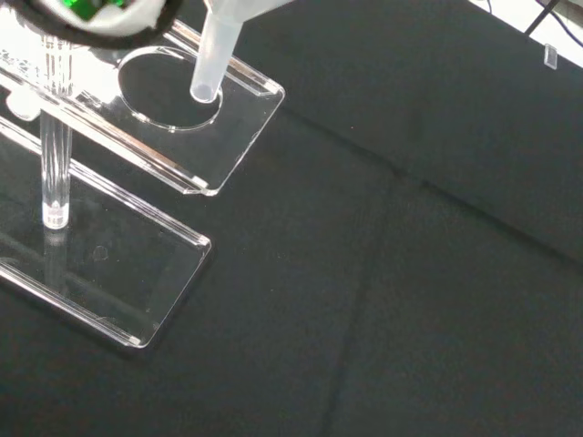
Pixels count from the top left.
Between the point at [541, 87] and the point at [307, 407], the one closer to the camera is the point at [307, 407].
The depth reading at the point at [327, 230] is 47.1 centimeters.
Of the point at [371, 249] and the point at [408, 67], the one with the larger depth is the point at [408, 67].
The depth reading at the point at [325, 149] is 51.6 centimeters.
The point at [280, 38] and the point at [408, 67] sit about 15.2 centimeters from each other.
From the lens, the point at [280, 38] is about 56.8 centimeters away.
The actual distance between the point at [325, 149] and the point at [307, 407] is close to 23.4 centimeters.
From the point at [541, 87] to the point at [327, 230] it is 39.7 centimeters.
